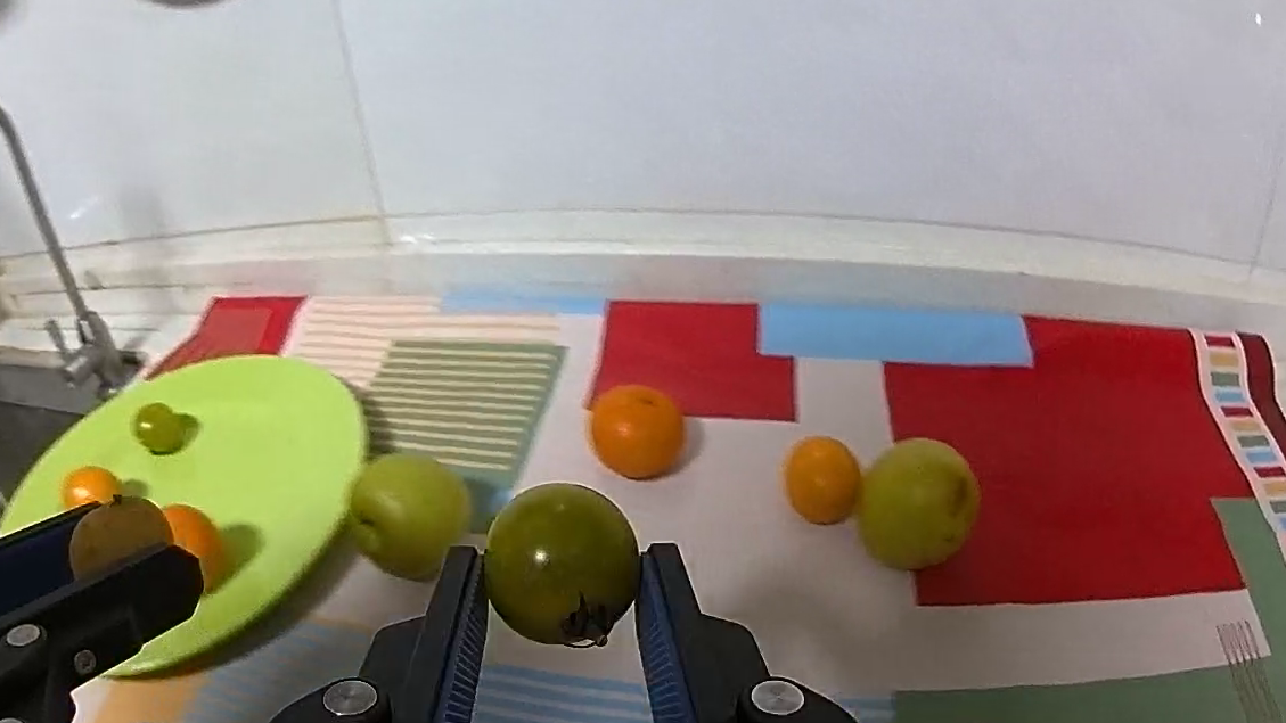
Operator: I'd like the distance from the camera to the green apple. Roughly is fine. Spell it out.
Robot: Twenty-five centimetres
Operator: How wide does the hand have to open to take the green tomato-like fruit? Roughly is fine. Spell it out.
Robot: Three centimetres
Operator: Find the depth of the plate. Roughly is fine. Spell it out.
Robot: Thirty-six centimetres
